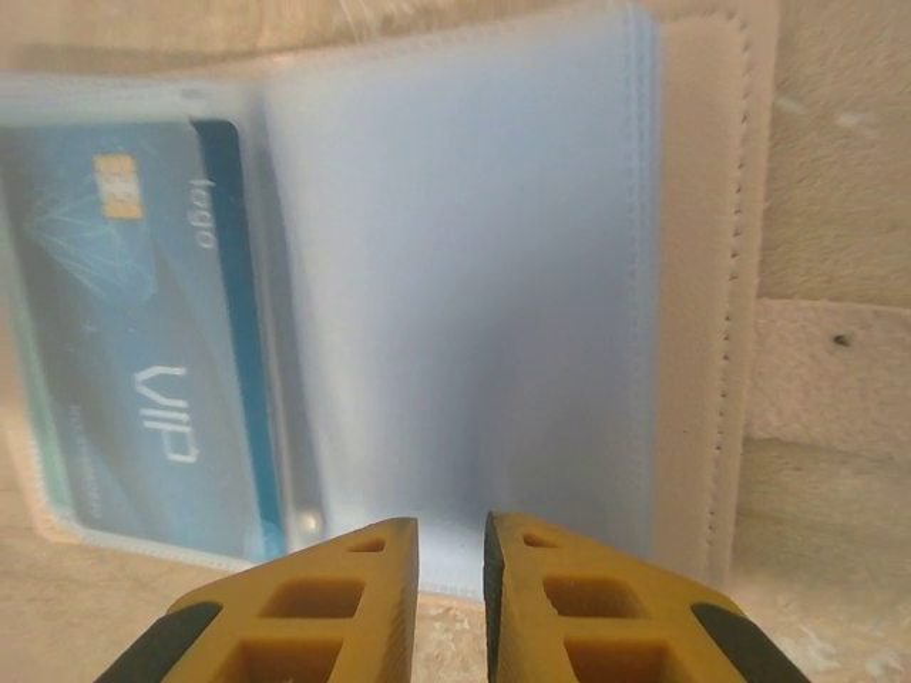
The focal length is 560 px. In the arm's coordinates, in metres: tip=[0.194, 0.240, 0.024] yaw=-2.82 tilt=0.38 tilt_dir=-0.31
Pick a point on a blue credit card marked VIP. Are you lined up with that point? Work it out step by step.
Blue credit card marked VIP: pixel (128, 327)
Spot straight below the gripper: (471, 513)
Error right in the picture ≈ -0.066 m
Error up in the picture ≈ 0.032 m
Picture right, in the arm's axes = (cos(yaw), sin(yaw)) = (cos(-2.82), sin(-2.82)) = (-0.949, -0.316)
Picture up, in the arm's axes = (-sin(yaw), cos(yaw)) = (0.316, -0.949)
Move = error right × picture right + error up × picture up = -0.066 × (-0.949, -0.316) + 0.032 × (0.316, -0.949) = (0.073, -0.010) m
Target = tip + move = (0.194, 0.240) + (0.073, -0.010) = (0.267, 0.230) m
Length of the move = √(0.073² + (-0.010)²) = 0.074 m
Lined up (within 0.02 m)? 0.074 ≥ 0.02, so no
